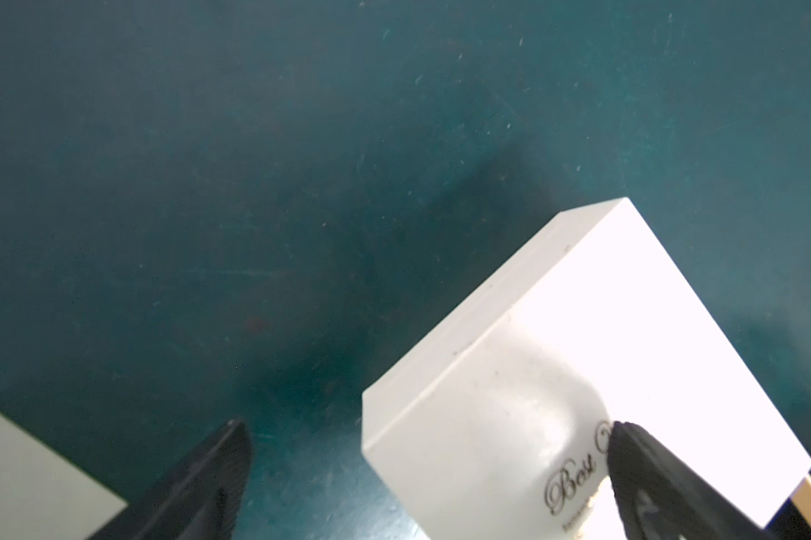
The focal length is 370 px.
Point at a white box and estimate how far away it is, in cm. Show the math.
Position in the image: (585, 338)
Endpoints: (427, 533), (719, 329)
Apparent span = sqrt((719 - 427)^2 + (533 - 329)^2) = 356 px
True span ≈ 8.7 cm
Distance = focal length * true span / apparent span = 370 * 8.7 / 356 = 9.0 cm
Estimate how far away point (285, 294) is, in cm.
11.6
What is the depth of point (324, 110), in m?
0.12
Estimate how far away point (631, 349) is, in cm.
9.3
